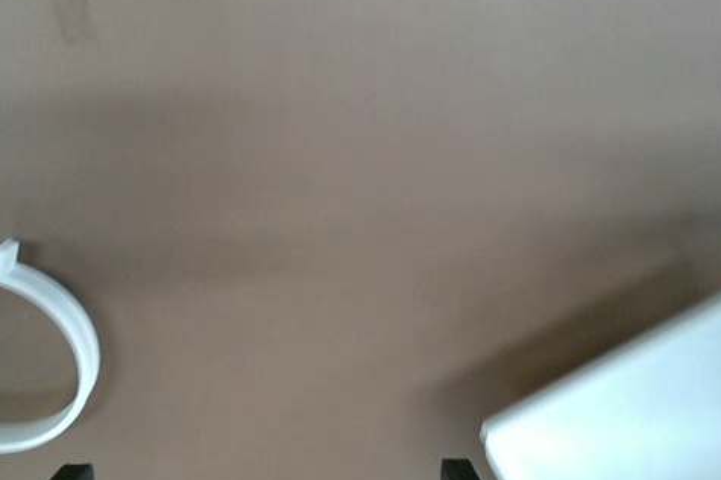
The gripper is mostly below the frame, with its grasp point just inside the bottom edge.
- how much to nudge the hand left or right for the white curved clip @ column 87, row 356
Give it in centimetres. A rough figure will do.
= left by 16
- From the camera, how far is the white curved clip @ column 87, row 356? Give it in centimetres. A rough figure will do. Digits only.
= 46
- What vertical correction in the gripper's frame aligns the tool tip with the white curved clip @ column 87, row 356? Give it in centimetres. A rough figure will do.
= down by 4
